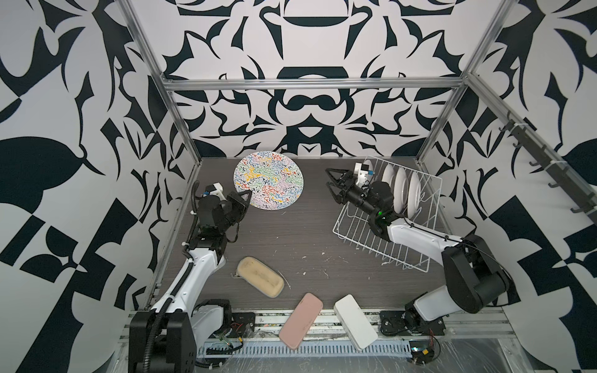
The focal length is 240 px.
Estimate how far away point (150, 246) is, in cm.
91.1
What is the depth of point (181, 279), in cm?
48.7
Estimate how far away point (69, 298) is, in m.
0.577
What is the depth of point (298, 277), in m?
0.856
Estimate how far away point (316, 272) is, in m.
0.864
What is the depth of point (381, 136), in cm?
121.1
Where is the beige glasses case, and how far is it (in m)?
(261, 276), 0.817 m
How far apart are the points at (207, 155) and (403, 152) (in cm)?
105.1
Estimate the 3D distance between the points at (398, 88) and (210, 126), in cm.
87.2
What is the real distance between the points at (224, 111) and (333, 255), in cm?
79.3
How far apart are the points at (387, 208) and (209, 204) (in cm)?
50.0
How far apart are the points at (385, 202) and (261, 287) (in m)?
0.503
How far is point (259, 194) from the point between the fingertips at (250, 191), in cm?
3.3
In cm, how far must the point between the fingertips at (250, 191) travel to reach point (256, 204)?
5.6
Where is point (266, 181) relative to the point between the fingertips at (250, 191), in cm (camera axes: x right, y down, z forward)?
5.2, -3.3, 3.8
